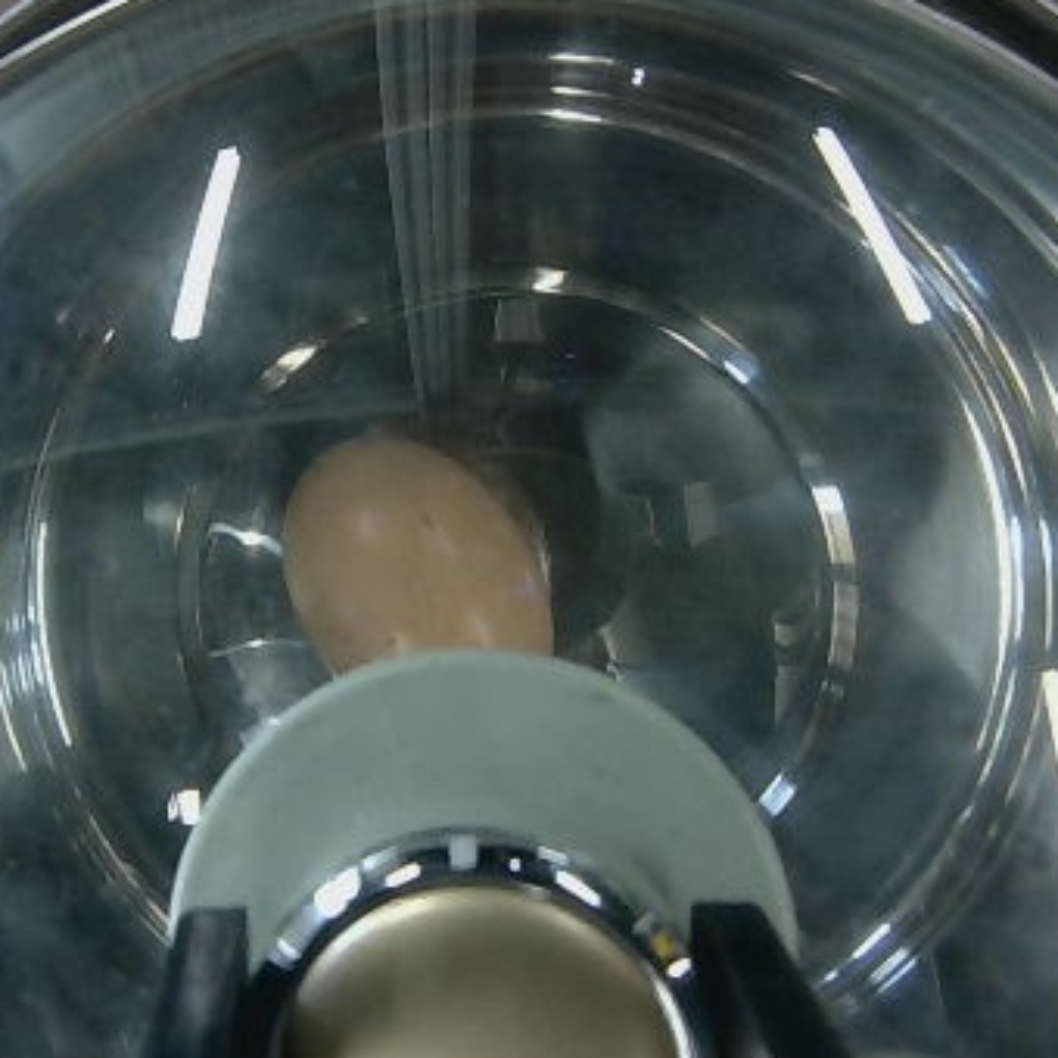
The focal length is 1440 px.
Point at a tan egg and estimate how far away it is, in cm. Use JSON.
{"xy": [402, 552], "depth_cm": 26.3}
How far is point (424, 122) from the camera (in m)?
0.234
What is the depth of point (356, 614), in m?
0.267
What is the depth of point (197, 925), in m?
0.149
